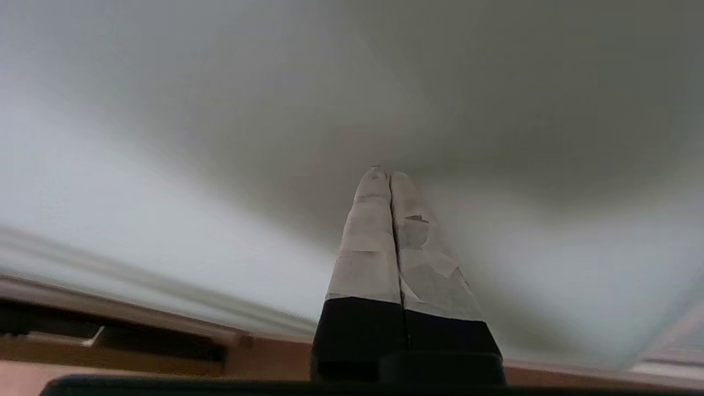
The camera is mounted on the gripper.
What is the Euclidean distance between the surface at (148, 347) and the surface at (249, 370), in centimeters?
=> 27
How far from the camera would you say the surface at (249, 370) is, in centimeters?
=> 98
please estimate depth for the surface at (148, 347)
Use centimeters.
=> 90
